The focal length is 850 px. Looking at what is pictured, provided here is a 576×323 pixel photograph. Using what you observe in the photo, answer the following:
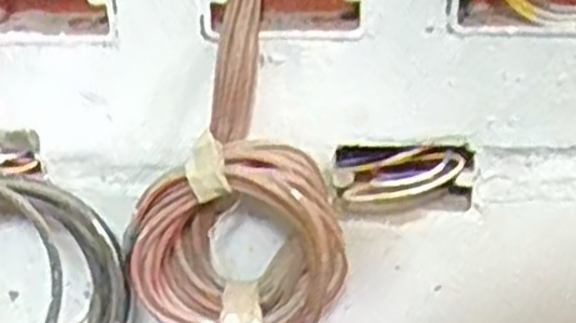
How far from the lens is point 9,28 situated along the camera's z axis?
56.1 centimetres

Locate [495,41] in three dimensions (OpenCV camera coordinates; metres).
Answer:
(0.131, -0.076, 0.535)

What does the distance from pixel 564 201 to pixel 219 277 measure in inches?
9.79

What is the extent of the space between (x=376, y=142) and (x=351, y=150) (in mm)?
18

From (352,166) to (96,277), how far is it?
0.195 meters

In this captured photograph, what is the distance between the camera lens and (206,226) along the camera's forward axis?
0.590m

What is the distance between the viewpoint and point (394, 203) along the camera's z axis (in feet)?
1.985

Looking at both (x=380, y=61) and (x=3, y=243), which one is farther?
(x=3, y=243)

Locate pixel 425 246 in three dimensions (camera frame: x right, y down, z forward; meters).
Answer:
(0.100, 0.062, 0.617)

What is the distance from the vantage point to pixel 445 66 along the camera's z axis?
0.549 metres

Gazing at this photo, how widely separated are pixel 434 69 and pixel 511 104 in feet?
0.188

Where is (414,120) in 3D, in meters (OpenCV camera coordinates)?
(0.085, -0.028, 0.572)

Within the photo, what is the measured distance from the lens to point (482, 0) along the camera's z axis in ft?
1.804

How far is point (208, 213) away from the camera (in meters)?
0.588

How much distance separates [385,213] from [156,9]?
216 mm

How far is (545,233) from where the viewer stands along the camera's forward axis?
61.0 centimetres

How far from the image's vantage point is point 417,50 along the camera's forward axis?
54.7cm

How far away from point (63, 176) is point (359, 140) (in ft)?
0.688

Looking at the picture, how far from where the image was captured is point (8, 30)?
559mm

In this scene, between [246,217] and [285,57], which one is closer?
[285,57]
